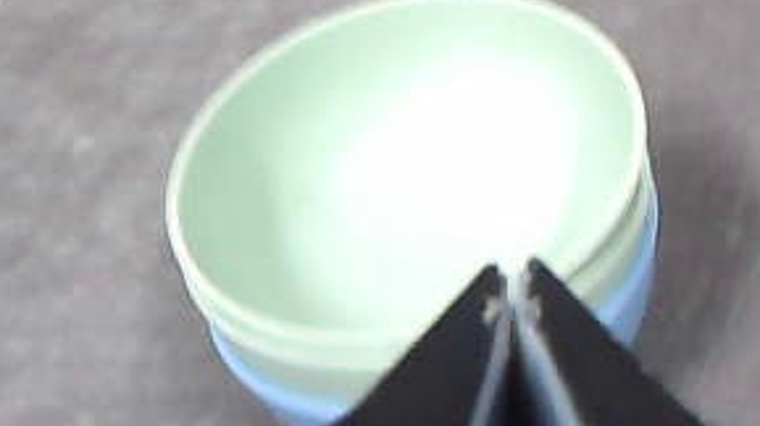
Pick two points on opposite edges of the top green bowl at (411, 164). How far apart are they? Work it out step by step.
True span ≈ 13.3 cm
Opposite edges: (177, 253), (629, 72)
Span in the image = √((629 − 177)² + (253 − 72)²) = 487 px
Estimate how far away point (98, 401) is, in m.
0.401
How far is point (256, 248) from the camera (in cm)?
35.7
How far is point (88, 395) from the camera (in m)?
0.404
